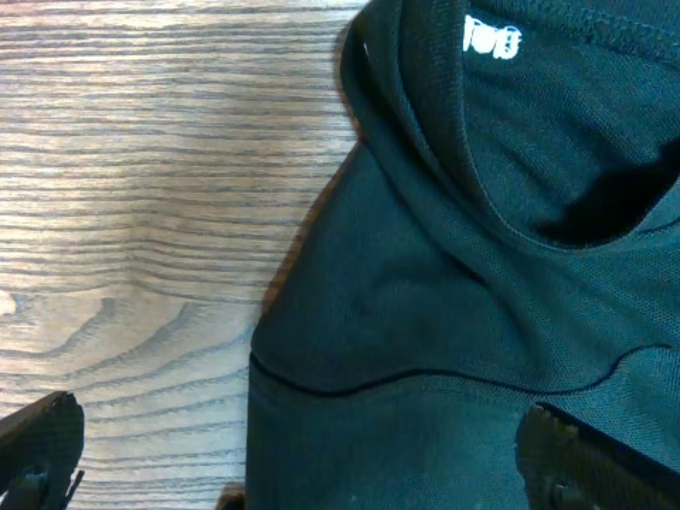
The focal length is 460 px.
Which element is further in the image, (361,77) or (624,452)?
(361,77)

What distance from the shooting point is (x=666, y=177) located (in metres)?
0.14

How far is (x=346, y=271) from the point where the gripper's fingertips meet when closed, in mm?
63

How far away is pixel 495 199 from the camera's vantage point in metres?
0.14

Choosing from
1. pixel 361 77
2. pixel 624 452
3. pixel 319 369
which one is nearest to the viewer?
pixel 624 452

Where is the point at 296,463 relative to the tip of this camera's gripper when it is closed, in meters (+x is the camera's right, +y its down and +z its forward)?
(-0.008, 0.043, 0.074)

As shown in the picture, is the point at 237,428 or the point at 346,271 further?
the point at 237,428

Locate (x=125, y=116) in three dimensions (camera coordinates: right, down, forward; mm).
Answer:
(-70, -45, 143)

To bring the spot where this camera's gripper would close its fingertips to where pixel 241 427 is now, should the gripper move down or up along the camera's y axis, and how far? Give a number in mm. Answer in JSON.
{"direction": "down", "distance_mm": 32}

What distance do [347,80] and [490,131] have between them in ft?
0.15

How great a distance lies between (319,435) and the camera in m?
0.17

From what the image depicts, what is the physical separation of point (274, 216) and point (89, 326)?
0.08 meters

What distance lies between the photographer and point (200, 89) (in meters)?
0.14

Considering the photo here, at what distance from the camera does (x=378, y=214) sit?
0.15m

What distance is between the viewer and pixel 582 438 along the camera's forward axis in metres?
0.08

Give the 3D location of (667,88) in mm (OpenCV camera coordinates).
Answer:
(90, -46, 134)

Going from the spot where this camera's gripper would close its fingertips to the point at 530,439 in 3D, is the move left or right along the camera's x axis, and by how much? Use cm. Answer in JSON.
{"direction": "right", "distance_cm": 4.6}

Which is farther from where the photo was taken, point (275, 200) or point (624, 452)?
point (275, 200)

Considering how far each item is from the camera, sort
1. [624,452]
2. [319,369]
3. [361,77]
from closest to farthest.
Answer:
[624,452] → [361,77] → [319,369]

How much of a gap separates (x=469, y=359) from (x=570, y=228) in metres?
0.05

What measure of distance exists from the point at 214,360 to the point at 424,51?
0.12m

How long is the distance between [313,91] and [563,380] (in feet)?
0.41

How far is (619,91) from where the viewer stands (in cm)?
13.4

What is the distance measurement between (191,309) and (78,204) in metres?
0.05

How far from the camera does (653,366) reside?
0.16m

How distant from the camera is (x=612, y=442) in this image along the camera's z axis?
76 millimetres

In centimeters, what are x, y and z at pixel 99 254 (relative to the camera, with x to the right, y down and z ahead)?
(-8.5, 0.0, 15.5)
